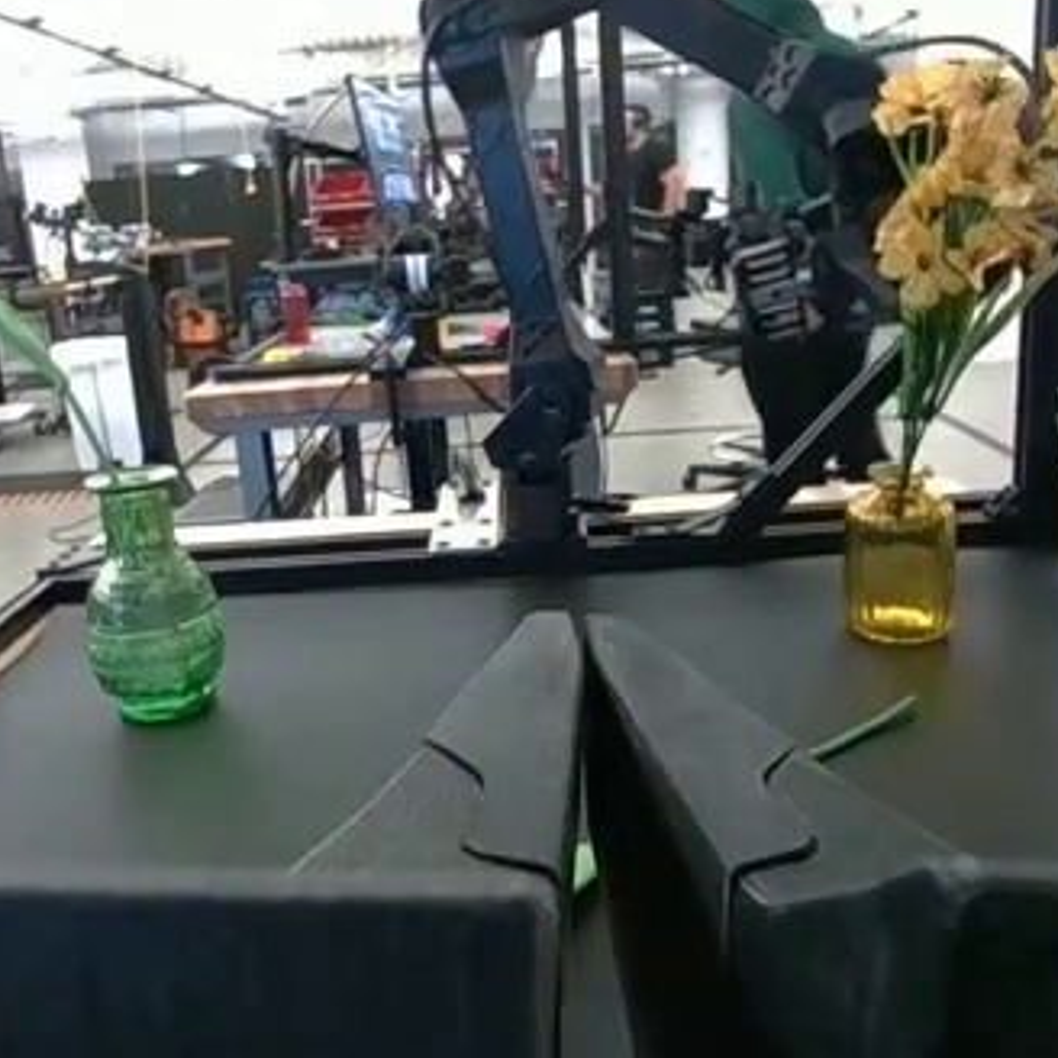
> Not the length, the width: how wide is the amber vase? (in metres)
About 0.057 m, judging by the image.
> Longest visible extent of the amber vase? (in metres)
Looks like 0.101 m.
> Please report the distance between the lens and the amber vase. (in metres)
Somewhere near 0.590 m.
